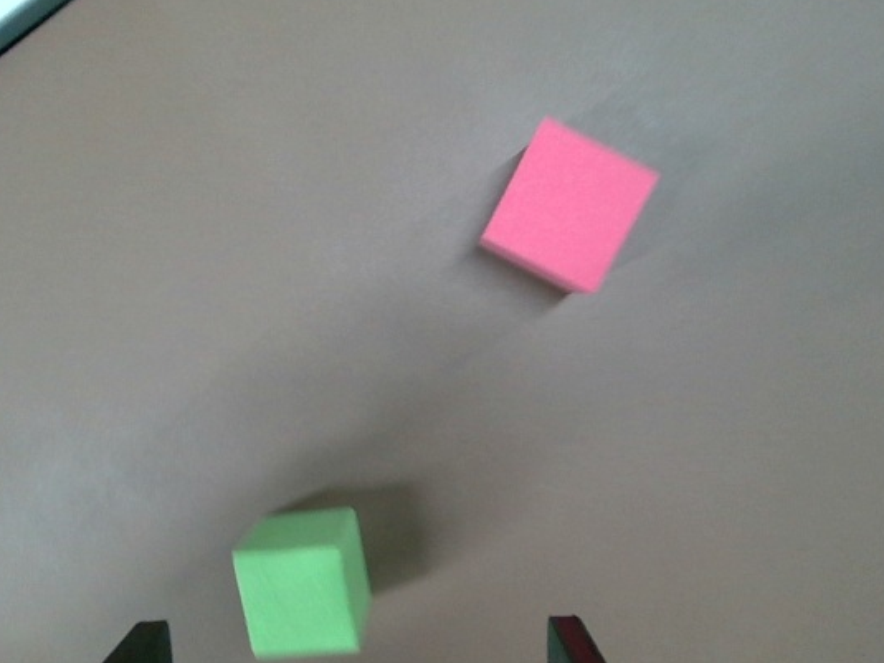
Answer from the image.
Operator: Euclidean distance, fingertips → the green block?
(1) 1.8 inches
(2) 14.6 inches
(3) 7.3 inches
(4) 3.6 inches
Robot: (3) 7.3 inches
